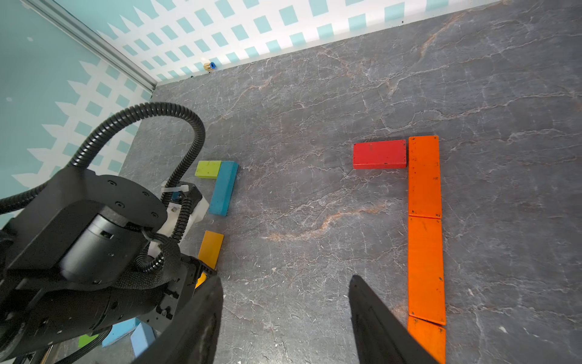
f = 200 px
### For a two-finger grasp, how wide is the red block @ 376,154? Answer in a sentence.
My estimate is 3.2 cm.

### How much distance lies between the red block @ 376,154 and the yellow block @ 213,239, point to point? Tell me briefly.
Roughly 27.6 cm.

